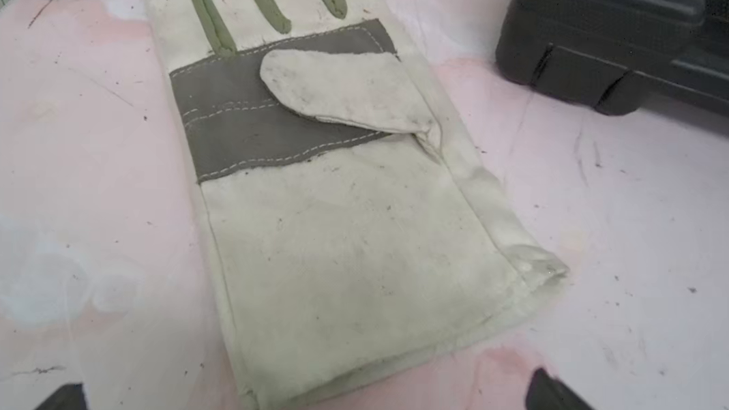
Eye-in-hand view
Quick check: fingertips to the glove located at (376, 258), along the approach axis, how far? The glove located at (376, 258): 7.7 centimetres.
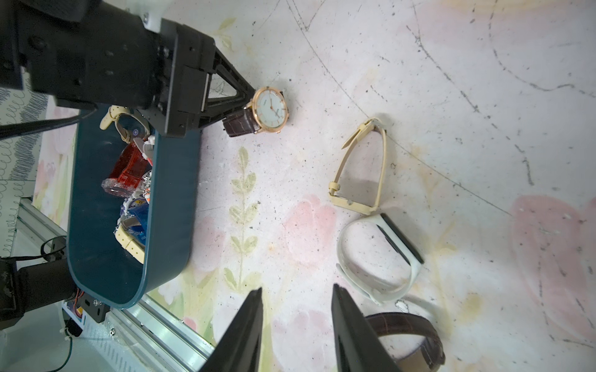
Quick check: fingertips to the dark teal tray located at (110, 275), along the approach axis, how far? The dark teal tray located at (110, 275): 11.5 centimetres.
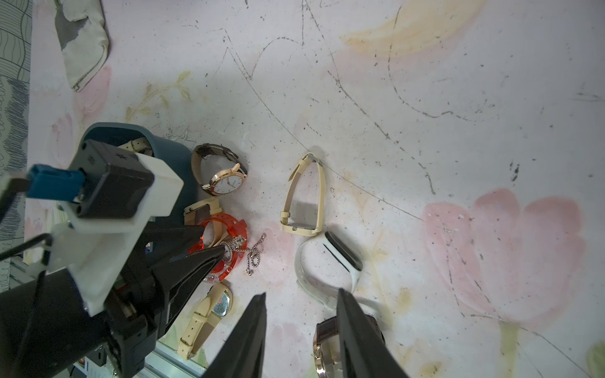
Quick check: fingertips to the brown leather watch located at (227, 180), along the approach axis, how far? The brown leather watch located at (227, 180): 15.4 centimetres.
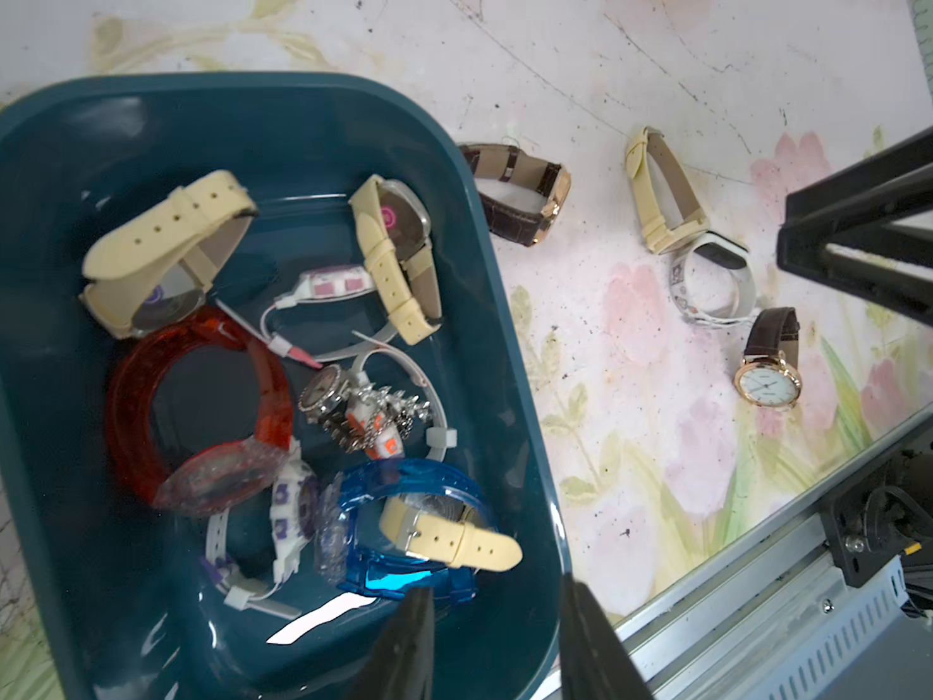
Quick check: fingertips to the dark teal tray located at (86, 151), along the approach axis, how far? The dark teal tray located at (86, 151): 9.8 centimetres.
